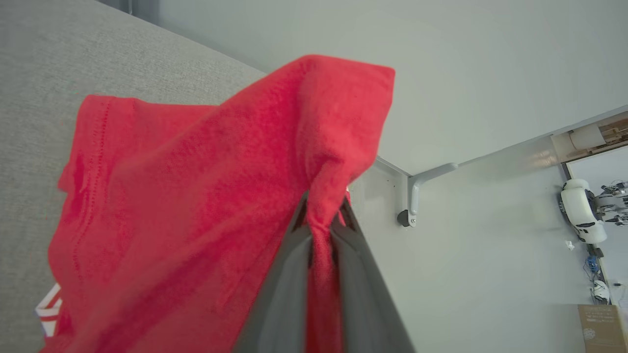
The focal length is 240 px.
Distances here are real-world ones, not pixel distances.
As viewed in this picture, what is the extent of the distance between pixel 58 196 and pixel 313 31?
516 millimetres

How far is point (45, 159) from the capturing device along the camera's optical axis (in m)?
0.165

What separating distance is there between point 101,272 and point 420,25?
539 mm

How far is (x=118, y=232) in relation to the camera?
144 millimetres

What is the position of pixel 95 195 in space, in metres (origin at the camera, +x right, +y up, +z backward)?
(-0.137, -0.014, -0.149)

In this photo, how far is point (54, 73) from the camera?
183 mm

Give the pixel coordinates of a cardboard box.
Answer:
(602,327)

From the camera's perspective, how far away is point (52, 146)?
0.554ft

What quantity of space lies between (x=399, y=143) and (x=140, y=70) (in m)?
0.711

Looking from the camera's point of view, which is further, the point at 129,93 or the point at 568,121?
the point at 568,121

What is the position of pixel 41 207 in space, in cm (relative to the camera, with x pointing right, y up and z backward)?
(-18.5, -2.2, -15.7)

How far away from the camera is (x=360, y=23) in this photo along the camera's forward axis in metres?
0.450

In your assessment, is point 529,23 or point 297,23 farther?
point 297,23

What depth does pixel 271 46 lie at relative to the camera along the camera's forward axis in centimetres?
53.0

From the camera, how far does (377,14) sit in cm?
42.8

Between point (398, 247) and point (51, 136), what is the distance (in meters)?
0.914

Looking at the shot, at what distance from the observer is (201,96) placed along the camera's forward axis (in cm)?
25.0

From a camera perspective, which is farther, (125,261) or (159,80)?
(159,80)
